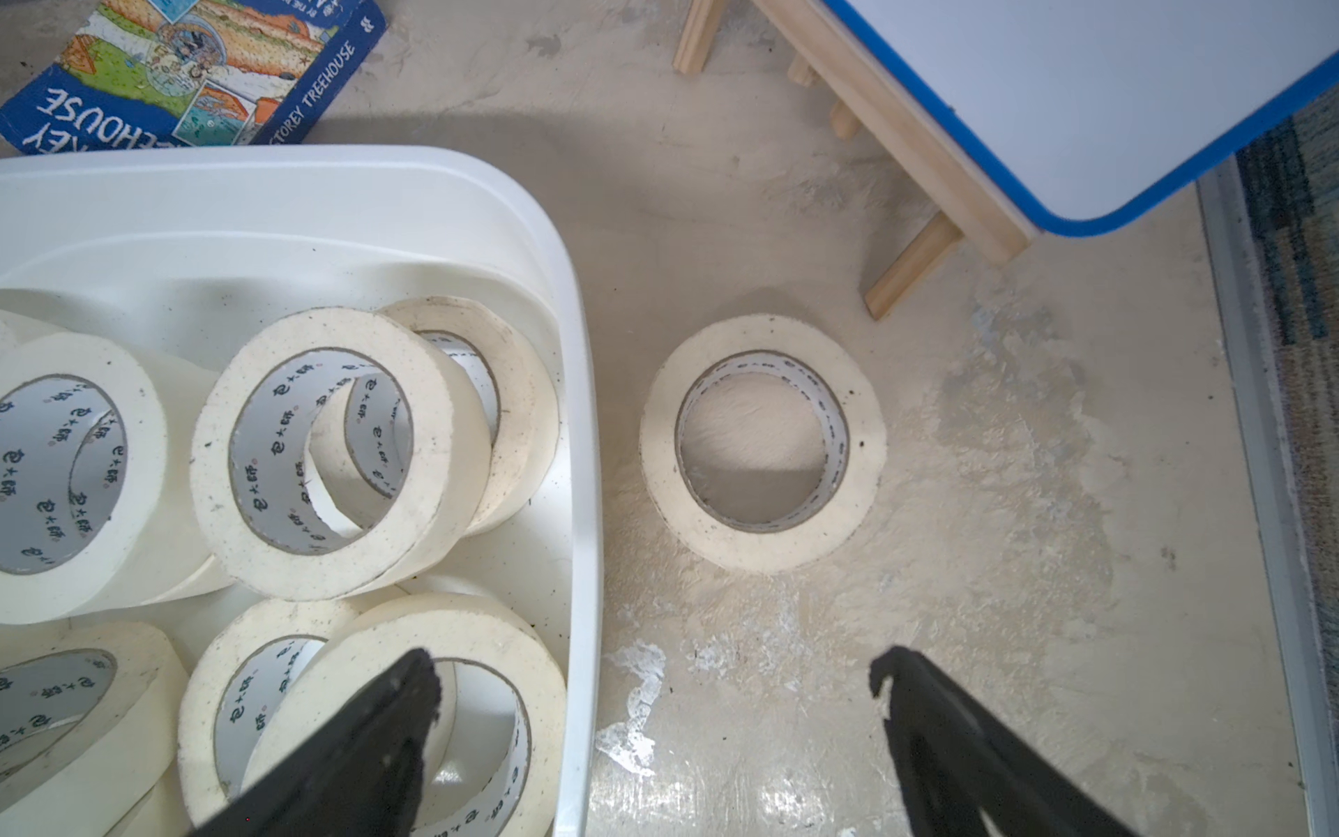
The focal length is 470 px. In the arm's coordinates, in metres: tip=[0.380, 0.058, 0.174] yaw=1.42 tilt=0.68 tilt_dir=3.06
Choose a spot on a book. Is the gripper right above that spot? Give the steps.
Book: pixel (169, 74)
Spot straight below the gripper: (682, 587)
Error right in the image ~ -0.315 m
Error up in the image ~ 0.281 m
Image right, in the arm's axes = (cos(yaw), sin(yaw)) = (cos(1.42), sin(1.42)) = (0.150, 0.989)
Image up, in the arm's axes = (-sin(yaw), cos(yaw)) = (-0.989, 0.150)
Move = error right * image right + error up * image up = -0.315 * (0.150, 0.989) + 0.281 * (-0.989, 0.150) = (-0.325, -0.269) m
Target = tip + move = (0.380, 0.058) + (-0.325, -0.269) = (0.055, -0.211) m
Length of the move = sqrt((-0.325)**2 + (-0.269)**2) = 0.422 m
Lined up (within 0.02 m)? 0.422 >= 0.02, so no
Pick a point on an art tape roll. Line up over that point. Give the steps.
Art tape roll: pixel (760, 344)
Spot straight below the gripper: (682, 587)
Error right in the image ~ 0.039 m
Error up in the image ~ 0.110 m
Image right, in the arm's axes = (cos(yaw), sin(yaw)) = (cos(1.42), sin(1.42)) = (0.150, 0.989)
Image up, in the arm's axes = (-sin(yaw), cos(yaw)) = (-0.989, 0.150)
Move = error right * image right + error up * image up = 0.039 * (0.150, 0.989) + 0.110 * (-0.989, 0.150) = (-0.103, 0.055) m
Target = tip + move = (0.380, 0.058) + (-0.103, 0.055) = (0.277, 0.113) m
Length of the move = sqrt((-0.103)**2 + 0.055**2) = 0.117 m
Lined up to begin with (within 0.02 m)? 0.117 >= 0.02, so no
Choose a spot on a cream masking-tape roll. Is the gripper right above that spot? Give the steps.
Cream masking-tape roll: pixel (127, 385)
Spot straight below the gripper: (682, 587)
Error right in the image ~ -0.243 m
Error up in the image ~ 0.084 m
Image right, in the arm's axes = (cos(yaw), sin(yaw)) = (cos(1.42), sin(1.42)) = (0.150, 0.989)
Image up, in the arm's axes = (-sin(yaw), cos(yaw)) = (-0.989, 0.150)
Move = error right * image right + error up * image up = -0.243 * (0.150, 0.989) + 0.084 * (-0.989, 0.150) = (-0.120, -0.228) m
Target = tip + move = (0.380, 0.058) + (-0.120, -0.228) = (0.260, -0.170) m
Length of the move = sqrt((-0.120)**2 + (-0.228)**2) = 0.258 m
Lined up (within 0.02 m)? 0.258 >= 0.02, so no
